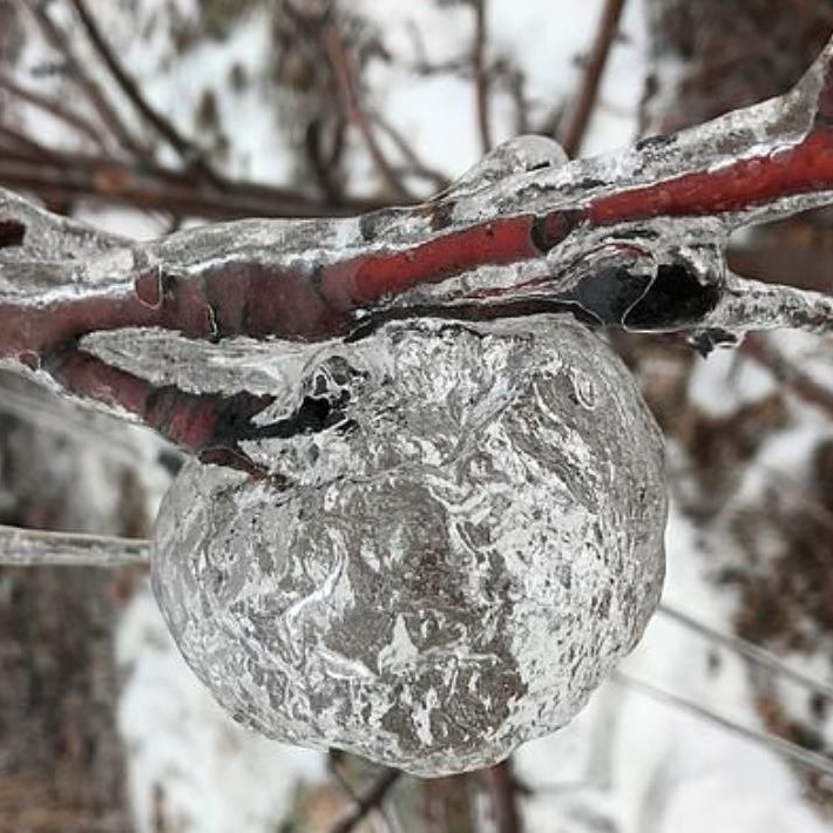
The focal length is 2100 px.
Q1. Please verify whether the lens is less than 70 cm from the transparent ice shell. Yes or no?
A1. Yes

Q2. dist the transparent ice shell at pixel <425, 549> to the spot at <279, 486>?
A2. About 2.4 cm.

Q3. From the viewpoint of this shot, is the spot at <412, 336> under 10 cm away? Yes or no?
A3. No

